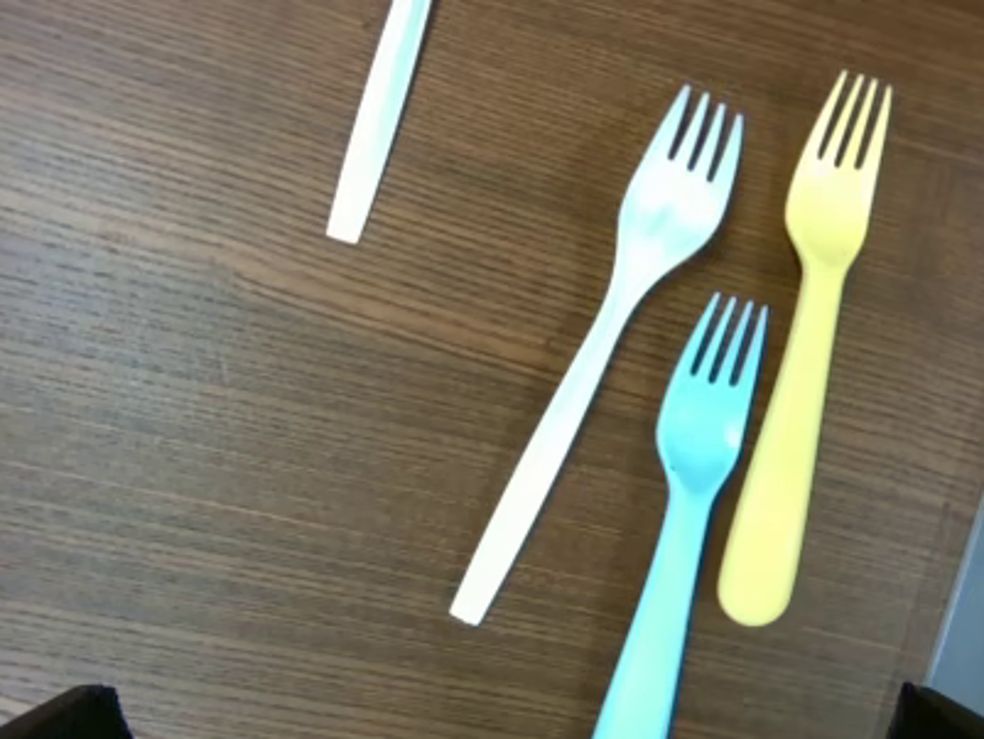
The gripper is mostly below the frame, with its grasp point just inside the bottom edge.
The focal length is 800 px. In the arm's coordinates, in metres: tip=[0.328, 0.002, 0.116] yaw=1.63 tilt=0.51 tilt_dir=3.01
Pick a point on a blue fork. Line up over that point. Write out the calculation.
Blue fork: at (707, 403)
Going straight down, the gripper lands at: (455, 582)
Error right in the picture ≈ 0.071 m
Error up in the picture ≈ 0.051 m
Picture right, in the arm's axes = (cos(yaw), sin(yaw)) = (cos(1.63), sin(1.63)) = (-0.059, 0.998)
Picture up, in the arm's axes = (-sin(yaw), cos(yaw)) = (-0.998, -0.059)
Move = error right * picture right + error up * picture up = 0.071 * (-0.059, 0.998) + 0.051 * (-0.998, -0.059) = (-0.055, 0.068) m
Target = tip + move = (0.328, 0.002) + (-0.055, 0.068) = (0.273, 0.070) m
Distance to move = sqrt((-0.055)^2 + 0.068^2) = 0.087 m
Lined up to begin with (within 0.02 m)? 0.087 >= 0.02, so no
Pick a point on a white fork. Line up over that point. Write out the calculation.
White fork: at (680, 187)
Going straight down, the gripper lands at: (455, 582)
Error right in the picture ≈ 0.060 m
Error up in the picture ≈ 0.110 m
Picture right, in the arm's axes = (cos(yaw), sin(yaw)) = (cos(1.63), sin(1.63)) = (-0.059, 0.998)
Picture up, in the arm's axes = (-sin(yaw), cos(yaw)) = (-0.998, -0.059)
Move = error right * picture right + error up * picture up = 0.060 * (-0.059, 0.998) + 0.110 * (-0.998, -0.059) = (-0.113, 0.053) m
Target = tip + move = (0.328, 0.002) + (-0.113, 0.053) = (0.215, 0.055) m
Distance to move = sqrt((-0.113)^2 + 0.053^2) = 0.125 m
Lined up to begin with (within 0.02 m)? 0.125 >= 0.02, so no
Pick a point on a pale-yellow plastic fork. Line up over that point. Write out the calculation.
Pale-yellow plastic fork: at (837, 168)
Going straight down, the gripper lands at: (455, 582)
Error right in the picture ≈ 0.110 m
Error up in the picture ≈ 0.122 m
Picture right, in the arm's axes = (cos(yaw), sin(yaw)) = (cos(1.63), sin(1.63)) = (-0.059, 0.998)
Picture up, in the arm's axes = (-sin(yaw), cos(yaw)) = (-0.998, -0.059)
Move = error right * picture right + error up * picture up = 0.110 * (-0.059, 0.998) + 0.122 * (-0.998, -0.059) = (-0.128, 0.103) m
Target = tip + move = (0.328, 0.002) + (-0.128, 0.103) = (0.200, 0.105) m
Distance to move = sqrt((-0.128)^2 + 0.103^2) = 0.164 m
Lined up to begin with (within 0.02 m)? 0.164 >= 0.02, so no
